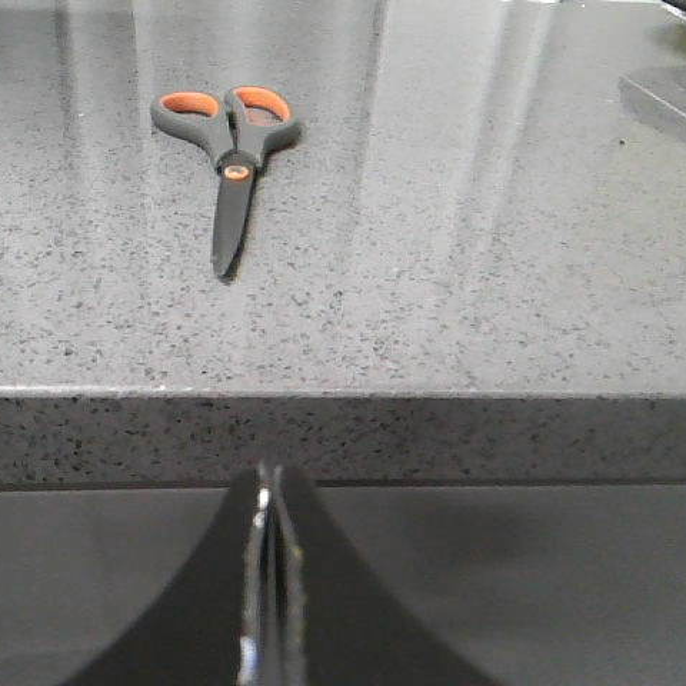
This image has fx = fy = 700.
Determine whether the scissors at (225, 143) is within 20 centimetres of the end-effector fingertips. Return a boolean.
Answer: False
